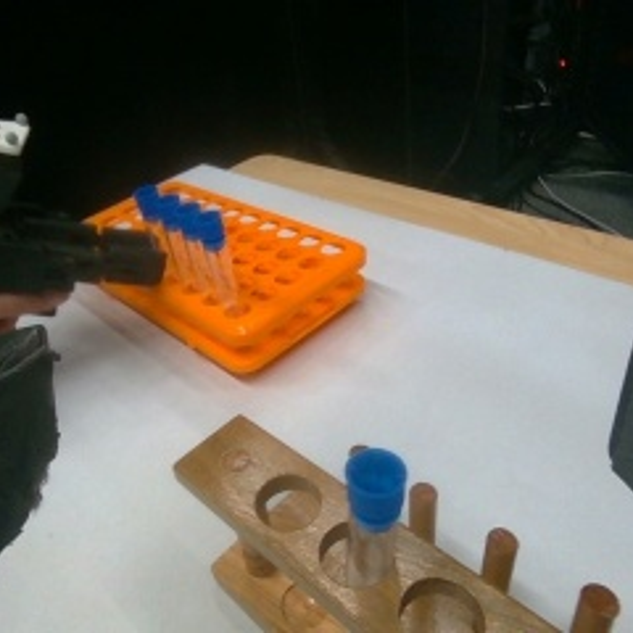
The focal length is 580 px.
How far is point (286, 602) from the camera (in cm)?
23.8
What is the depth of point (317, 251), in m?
0.403
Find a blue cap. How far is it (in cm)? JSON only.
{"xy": [373, 468], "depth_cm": 15.5}
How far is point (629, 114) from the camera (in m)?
1.618
